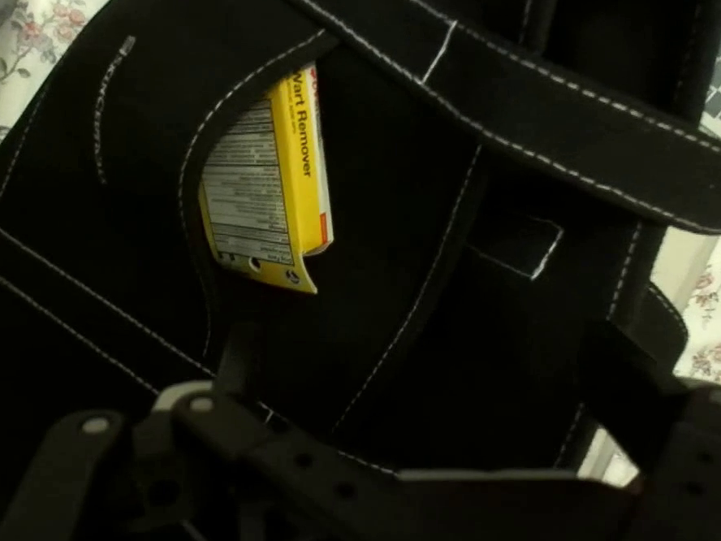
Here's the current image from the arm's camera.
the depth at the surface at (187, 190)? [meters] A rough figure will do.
approx. 0.27 m
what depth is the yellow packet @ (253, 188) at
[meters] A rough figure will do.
approx. 0.27 m
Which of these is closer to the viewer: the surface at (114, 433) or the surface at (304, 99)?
the surface at (114, 433)
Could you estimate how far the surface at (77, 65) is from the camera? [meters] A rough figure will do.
approx. 0.32 m
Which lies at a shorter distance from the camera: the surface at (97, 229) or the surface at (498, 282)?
the surface at (498, 282)
